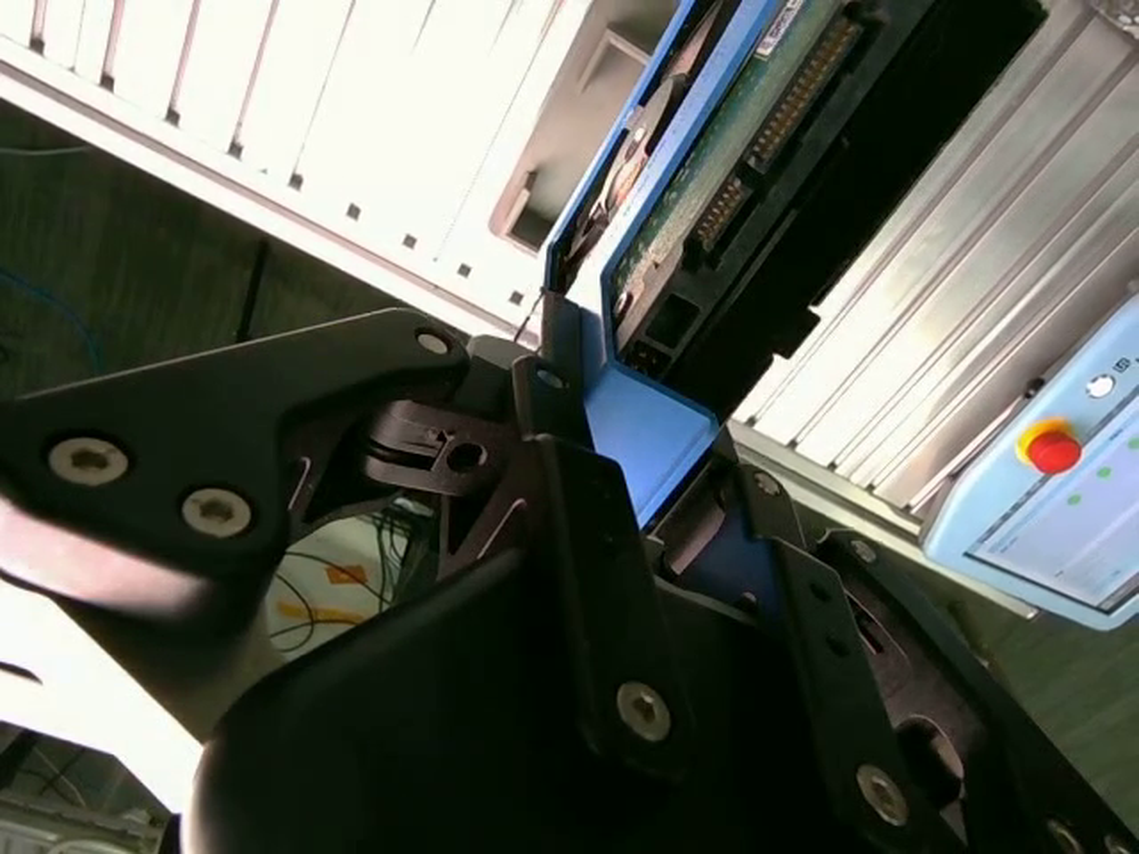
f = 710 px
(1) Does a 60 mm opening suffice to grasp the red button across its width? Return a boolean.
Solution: True
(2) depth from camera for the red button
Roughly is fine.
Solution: 465 mm
